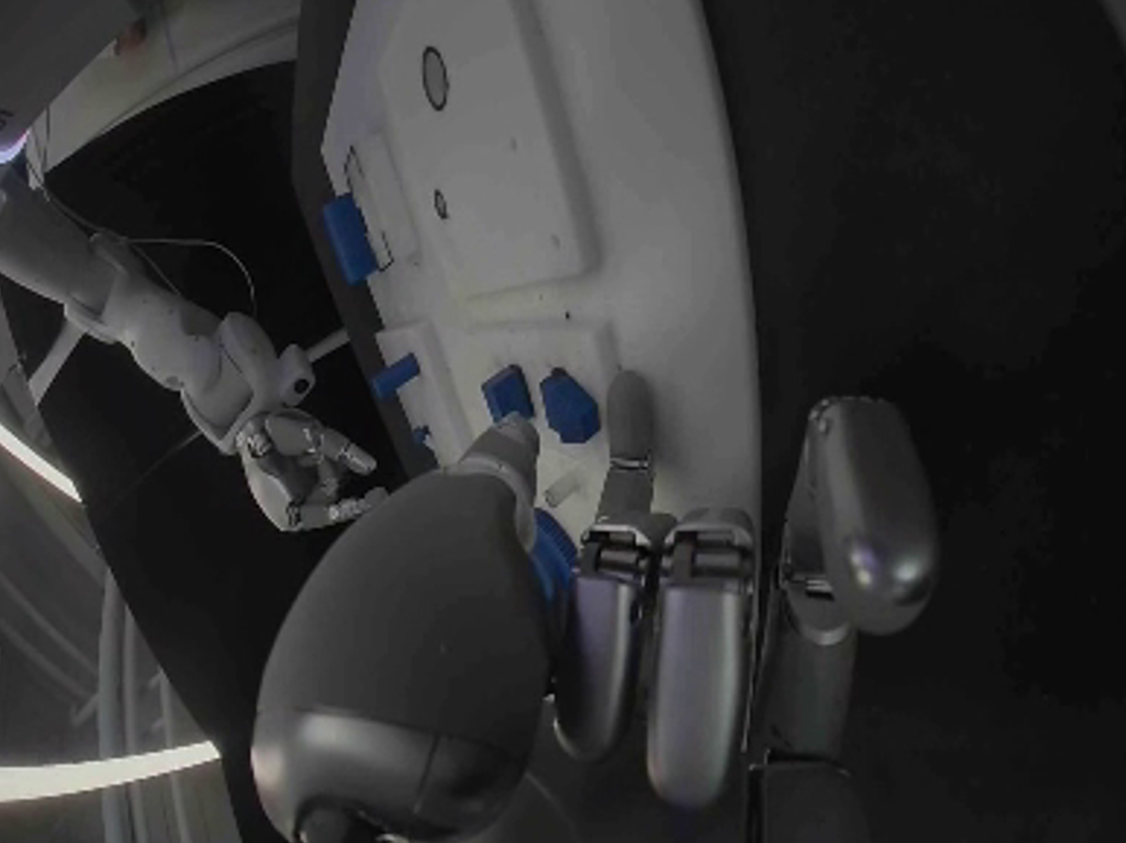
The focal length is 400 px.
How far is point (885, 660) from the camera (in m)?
0.096
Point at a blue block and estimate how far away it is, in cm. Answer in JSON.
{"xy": [345, 226], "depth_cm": 27.5}
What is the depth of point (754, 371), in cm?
10.1
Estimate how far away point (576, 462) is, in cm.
20.0
